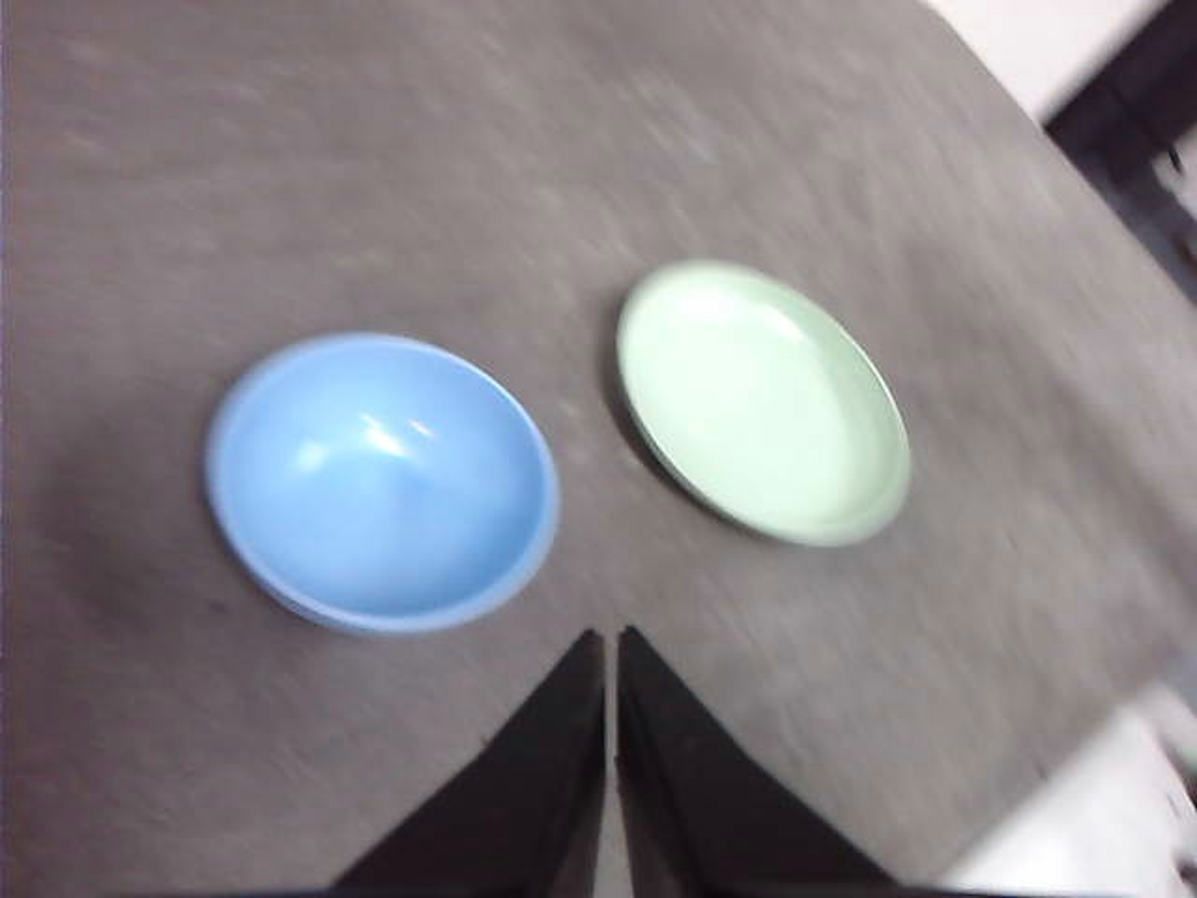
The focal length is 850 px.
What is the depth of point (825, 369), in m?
0.572
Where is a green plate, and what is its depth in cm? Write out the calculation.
Pixel: (758, 401)
Edges: (640, 283), (882, 525)
Apparent size = sqrt((882 - 640)^2 + (525 - 283)^2) = 342 px
Physical size ≈ 20.4 cm
Distance from the camera = focal length * physical size / apparent size = 850 * 20.4 / 342 = 50.7 cm
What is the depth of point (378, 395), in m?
0.390
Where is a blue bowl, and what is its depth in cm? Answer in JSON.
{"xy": [384, 481], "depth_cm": 39.2}
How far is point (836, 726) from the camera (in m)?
0.436
